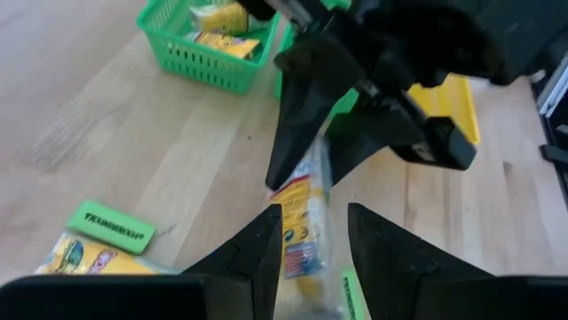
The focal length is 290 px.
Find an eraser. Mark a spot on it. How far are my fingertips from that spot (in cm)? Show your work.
Where the fingertips would meet: at (312, 213), depth: about 11.0 cm
Eraser: at (98, 220), depth: about 20.5 cm
Ahead = object depth - fingertip depth = 20.5 - 11.0 = 9.5 cm
Right of the fingertips: about -14.5 cm
Down from the fingertips: about 2.2 cm
Straight-line distance = sqrt(ahead^2 + right^2 + down^2) = sqrt(9.5^2 + (-14.5)^2 + 2.2^2) = 17.5 cm
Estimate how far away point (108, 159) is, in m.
0.24
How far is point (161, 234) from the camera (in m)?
0.22
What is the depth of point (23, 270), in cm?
18.9
